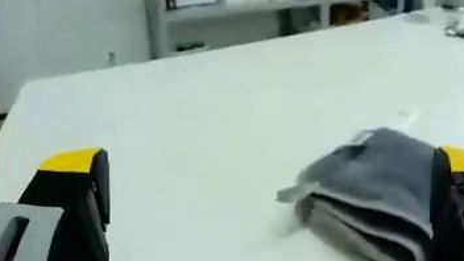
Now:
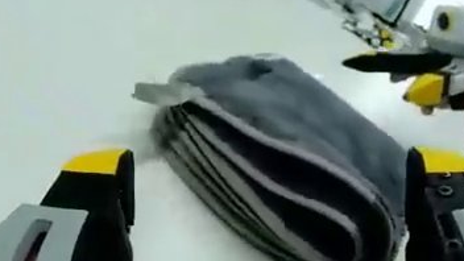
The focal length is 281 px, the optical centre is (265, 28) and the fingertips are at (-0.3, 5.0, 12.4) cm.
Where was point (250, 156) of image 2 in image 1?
[354, 215]
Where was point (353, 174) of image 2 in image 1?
[415, 212]
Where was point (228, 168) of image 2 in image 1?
[343, 225]
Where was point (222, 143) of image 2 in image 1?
[336, 210]
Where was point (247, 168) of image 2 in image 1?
[353, 222]
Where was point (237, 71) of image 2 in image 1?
[342, 157]
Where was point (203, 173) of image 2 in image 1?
[330, 232]
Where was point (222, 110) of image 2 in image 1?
[330, 191]
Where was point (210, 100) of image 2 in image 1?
[323, 188]
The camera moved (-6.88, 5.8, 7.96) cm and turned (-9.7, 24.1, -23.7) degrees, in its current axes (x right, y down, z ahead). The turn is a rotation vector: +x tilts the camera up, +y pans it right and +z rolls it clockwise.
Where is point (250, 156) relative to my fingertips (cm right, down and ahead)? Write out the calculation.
In image 1: (354, 215)
Lens distortion: noticeable, but triangulation still works here
Corrected for the turn = (354, 215) rotated by (9.7, -24.1, 23.7) degrees = (167, 150)
Parallax in x = 167 − 250 = -83 px
Pixels from centre = 167 − 265 = -98 px
Depth = (focal length × move right − pixels from centre × move ahead) / parallax = (281 × (-6.88) − (-98) × 7.96) / (-83) = (-1933.28 − (-780.08)) / (-83) = -1153.2 / (-83) = 13.9 cm
Right of the camera ≈ -0.8 cm
Down from the camera ≈ 6.8 cm
From the fingertips = (right, down, depth) − fingertips = (-0.8, 6.8, 13.9) − (-0.3, 5.0, 12.4) = (-0.5, 1.8, 1.5) cm
Between the fingers? maybe
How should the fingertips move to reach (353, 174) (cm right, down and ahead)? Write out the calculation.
In image 1: (415, 212)
Lens distortion: too large to triangulate
Depth ≈ 13.0 cm
Right of the camera ≈ 4.7 cm
Down from the camera ≈ 7.8 cm
From the fingertips = (right, down, depth) − fingertips = (4.7, 7.8, 13.0) − (-0.3, 5.0, 12.4) = (5.0, 2.8, 0.6) cm
Between the fingers? no
